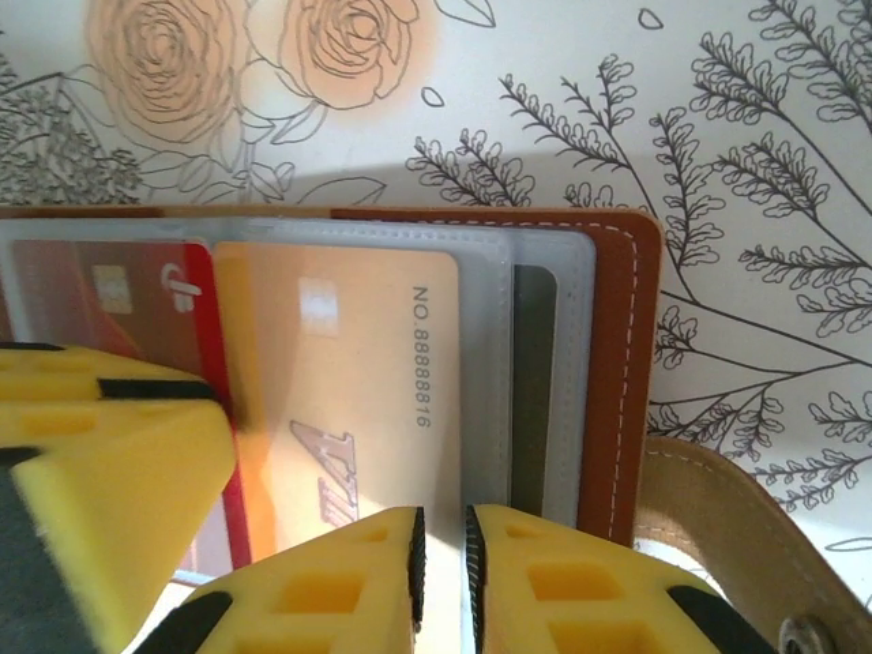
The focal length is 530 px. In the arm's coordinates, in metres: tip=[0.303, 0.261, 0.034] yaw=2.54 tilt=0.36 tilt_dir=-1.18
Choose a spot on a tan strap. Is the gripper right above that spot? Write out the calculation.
Tan strap: at (721, 518)
Going straight down, the gripper lands at: (449, 523)
Offset right in the image ≈ 0.045 m
Offset up in the image ≈ 0.004 m
Image right, in the arm's axes = (cos(yaw), sin(yaw)) = (cos(2.54), sin(2.54)) = (-0.824, 0.566)
Image up, in the arm's axes = (-sin(yaw), cos(yaw)) = (-0.566, -0.824)
Move = offset right · image right + offset up · image up = 0.045 · (-0.824, 0.566) + 0.004 · (-0.566, -0.824) = (-0.039, 0.022) m
Target = tip + move = (0.303, 0.261) + (-0.039, 0.022) = (0.264, 0.283) m
Distance to move = √((-0.039)² + 0.022²) = 0.045 m
Lined up (within 0.02 m)? 0.045 ≥ 0.02, so no
